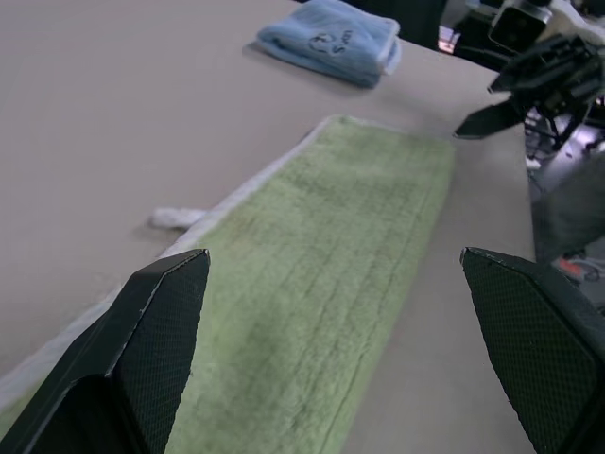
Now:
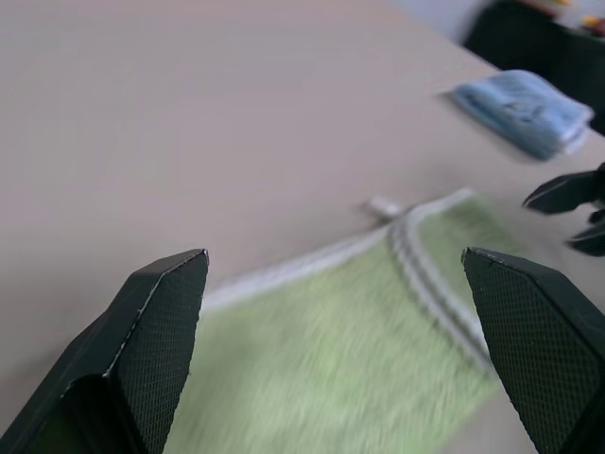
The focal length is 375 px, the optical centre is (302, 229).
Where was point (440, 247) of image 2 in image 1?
[263, 238]
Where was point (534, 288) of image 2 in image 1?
on the gripper
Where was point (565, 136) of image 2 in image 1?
[381, 56]
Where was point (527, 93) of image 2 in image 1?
[333, 20]
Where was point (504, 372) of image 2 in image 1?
on the gripper
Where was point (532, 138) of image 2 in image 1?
[351, 67]
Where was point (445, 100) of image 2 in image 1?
[252, 51]
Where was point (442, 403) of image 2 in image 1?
out of view
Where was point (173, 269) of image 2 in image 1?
on the gripper
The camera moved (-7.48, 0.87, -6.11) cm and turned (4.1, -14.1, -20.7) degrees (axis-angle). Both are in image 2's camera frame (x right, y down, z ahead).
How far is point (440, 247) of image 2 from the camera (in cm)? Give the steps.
Same point in image 1: (263, 238)
Lens distortion: small
Corrected for the turn = (263, 238) rotated by (-4.1, 14.1, 20.7) degrees = (348, 267)
Disparity in x = 348 - 440 = -92 px
Pixels from centre = 348 - 302 = 46 px
Depth = (focal length * move right - pixels from centre * move ahead) / disparity = (375 * (-7.48) - 46 * (-6.11)) / (-92) = (-2805 - (-281.06)) / (-92) = -2523.94 / (-92) = 27.4 cm
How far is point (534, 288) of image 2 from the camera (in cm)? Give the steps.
Same point in image 1: it moves with the camera, so can't triangulate
Depth by eye ≈ 7.2 cm
